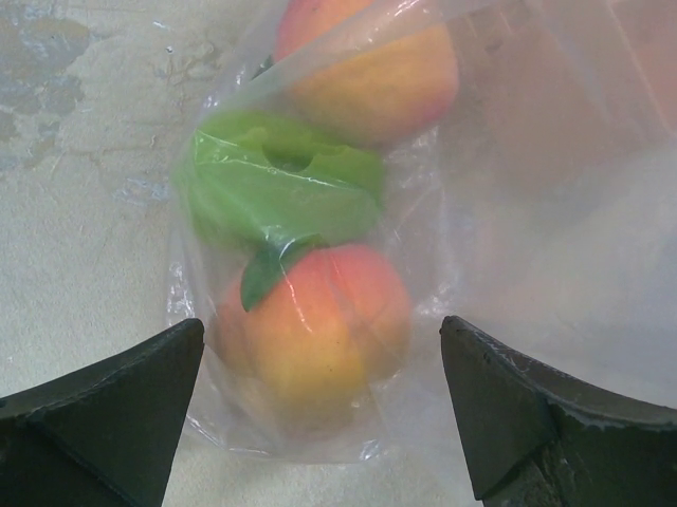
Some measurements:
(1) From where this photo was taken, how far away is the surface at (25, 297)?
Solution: 16.7 centimetres
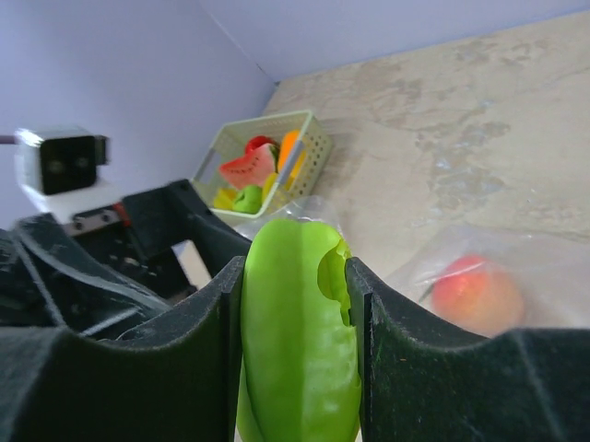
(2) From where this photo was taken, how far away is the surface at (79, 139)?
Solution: 24.8 centimetres
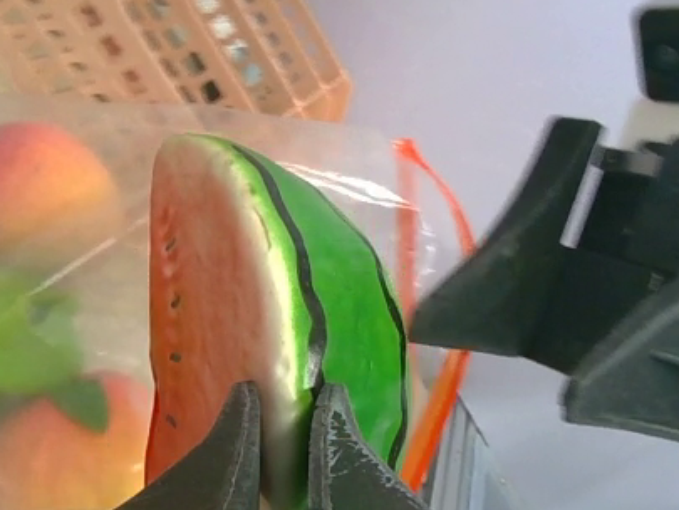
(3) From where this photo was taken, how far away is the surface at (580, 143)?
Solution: 26.1 centimetres
